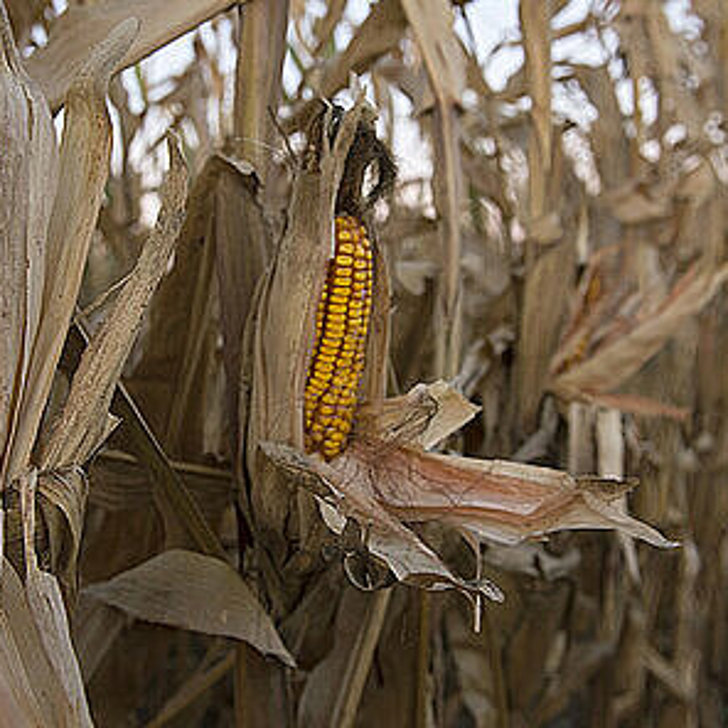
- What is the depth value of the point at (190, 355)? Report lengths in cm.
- About 62 cm.
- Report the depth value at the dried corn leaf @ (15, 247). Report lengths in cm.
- 40 cm.
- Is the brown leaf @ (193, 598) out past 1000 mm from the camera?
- no
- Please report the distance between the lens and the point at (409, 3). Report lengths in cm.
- That's 70 cm.
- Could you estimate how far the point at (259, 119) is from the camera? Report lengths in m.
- I'd say 0.59 m.
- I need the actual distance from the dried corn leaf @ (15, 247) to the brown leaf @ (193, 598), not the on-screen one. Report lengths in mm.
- Best guess: 200 mm.
